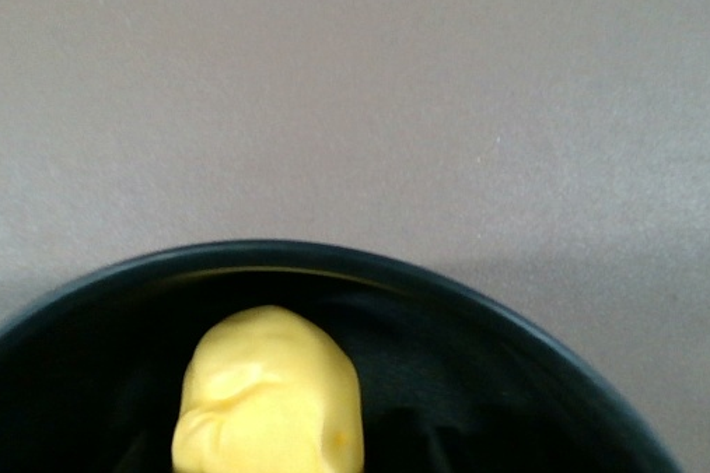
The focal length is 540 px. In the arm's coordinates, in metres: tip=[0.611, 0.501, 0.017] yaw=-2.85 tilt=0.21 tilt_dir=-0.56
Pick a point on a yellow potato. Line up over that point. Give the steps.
Yellow potato: at (269, 431)
Where the gripper would land: (291, 442)
Offset right in the picture: about 0.005 m (measured in the arm's xy plane; from this camera angle, the point appears left of the landing spot)
Offset up in the picture: about 0.017 m
Picture right, in the arm's axes = (cos(yaw), sin(yaw)) = (cos(-2.85), sin(-2.85)) = (-0.958, -0.287)
Picture up, in the arm's axes = (-sin(yaw), cos(yaw)) = (0.287, -0.958)
Move = offset right * picture right + offset up * picture up = 0.005 * (-0.958, -0.287) + 0.017 * (0.287, -0.958) = (0.000, -0.018) m
New position = tip + move = (0.611, 0.501) + (0.000, -0.018) = (0.611, 0.483) m
Distance to move = sqrt(0.000^2 + (-0.018)^2) = 0.018 m
Lined up before the move (within 0.02 m)? 0.018 < 0.02, so yes
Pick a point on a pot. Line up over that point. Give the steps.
Pot: at (28, 384)
Where the gripper would land: (291, 442)
Offset right in the picture: about -0.052 m
Offset up in the picture: about 0.026 m
Picture right, in the arm's axes = (cos(yaw), sin(yaw)) = (cos(-2.85), sin(-2.85)) = (-0.958, -0.287)
Picture up, in the arm's axes = (-sin(yaw), cos(yaw)) = (0.287, -0.958)
Move = offset right * picture right + offset up * picture up = -0.052 * (-0.958, -0.287) + 0.026 * (0.287, -0.958) = (0.057, -0.010) m
New position = tip + move = (0.611, 0.501) + (0.057, -0.010) = (0.668, 0.491) m
Distance to move = sqrt(0.057^2 + (-0.010)^2) = 0.058 m
Lined up before the move (within 0.02 m)? 0.058 >= 0.02, so no
